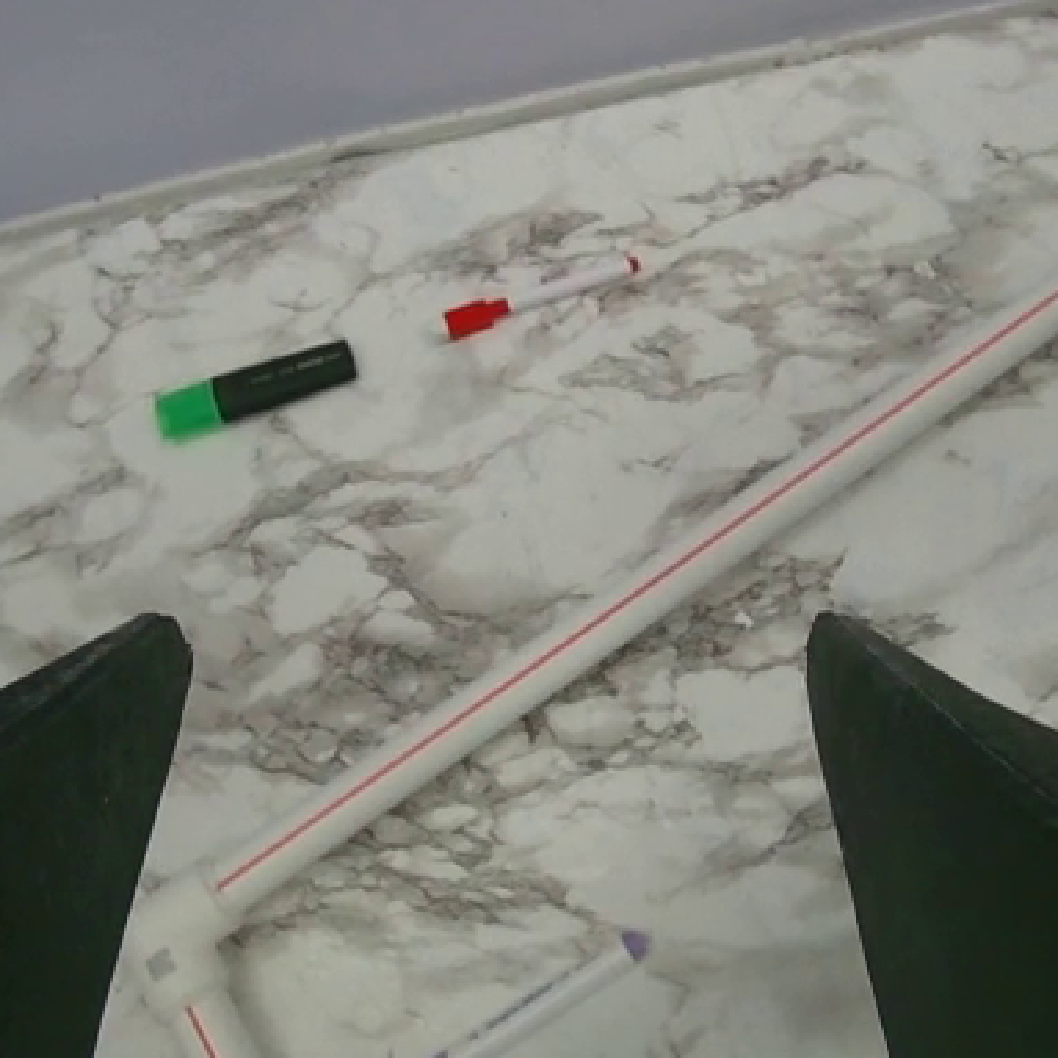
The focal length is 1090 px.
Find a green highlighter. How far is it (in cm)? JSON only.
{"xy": [269, 385], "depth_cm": 55.6}
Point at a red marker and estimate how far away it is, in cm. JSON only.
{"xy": [476, 316], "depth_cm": 55.9}
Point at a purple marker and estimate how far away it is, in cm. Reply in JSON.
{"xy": [587, 979], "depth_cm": 44.6}
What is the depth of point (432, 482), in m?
0.538
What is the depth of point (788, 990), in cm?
43.7
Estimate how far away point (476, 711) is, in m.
0.470
